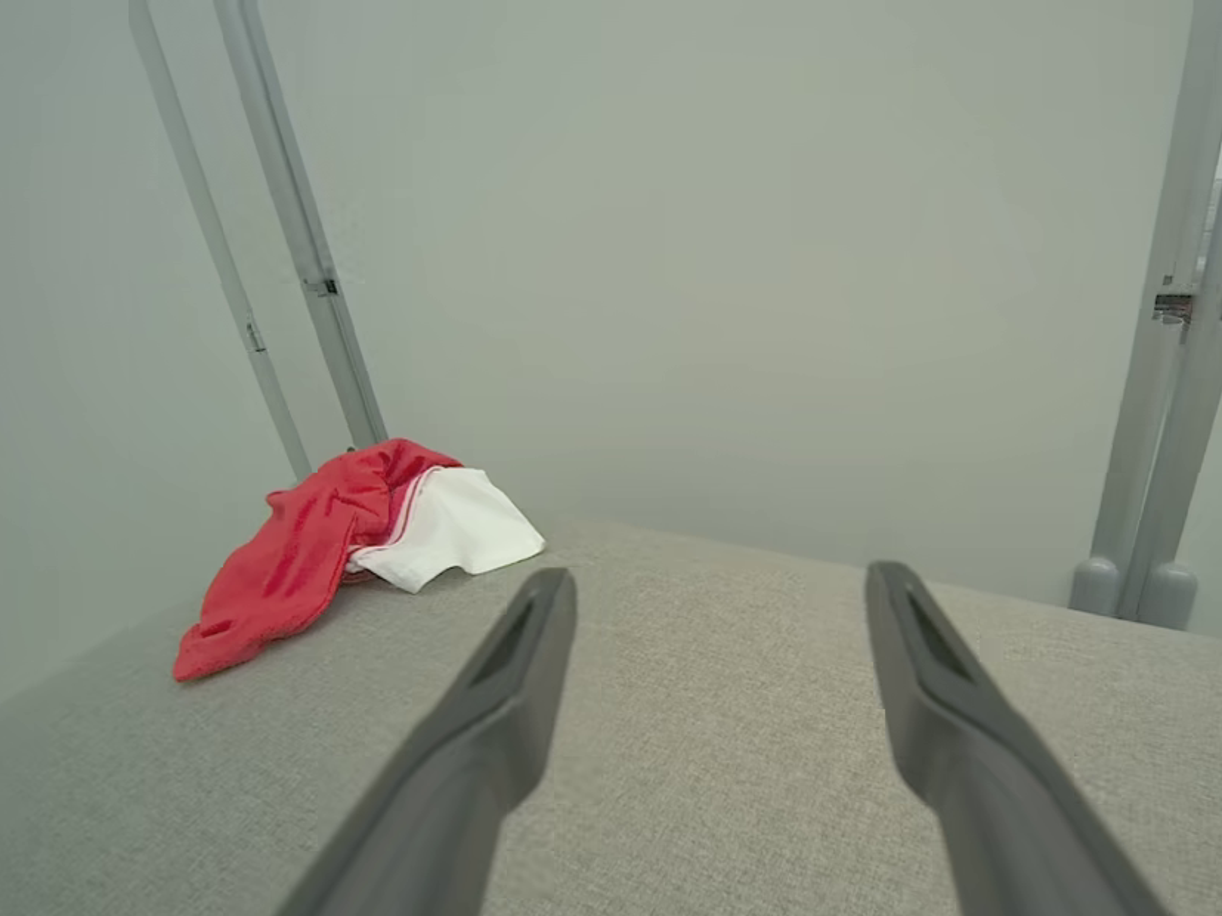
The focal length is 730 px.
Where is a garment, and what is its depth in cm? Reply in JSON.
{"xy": [337, 511], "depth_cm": 47.9}
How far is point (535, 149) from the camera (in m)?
0.73
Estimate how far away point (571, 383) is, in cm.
84.0
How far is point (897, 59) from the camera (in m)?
0.55
